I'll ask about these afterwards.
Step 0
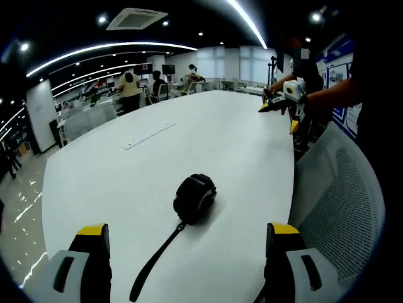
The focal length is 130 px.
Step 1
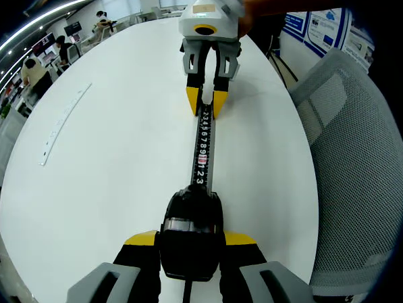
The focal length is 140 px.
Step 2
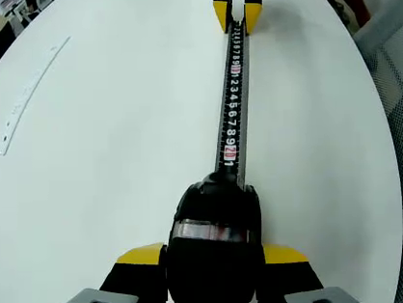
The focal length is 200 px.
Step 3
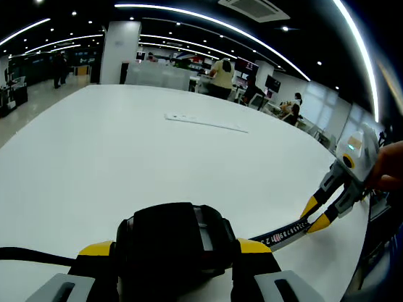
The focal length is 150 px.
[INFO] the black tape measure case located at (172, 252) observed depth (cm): 6.3
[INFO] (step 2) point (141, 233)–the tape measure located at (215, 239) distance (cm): 10.8
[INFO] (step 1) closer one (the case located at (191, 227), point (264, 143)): case located at (191, 227)
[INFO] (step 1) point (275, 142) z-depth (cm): 21.4
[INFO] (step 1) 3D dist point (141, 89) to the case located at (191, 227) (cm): 31.0
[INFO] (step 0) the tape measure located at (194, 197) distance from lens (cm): 21.3
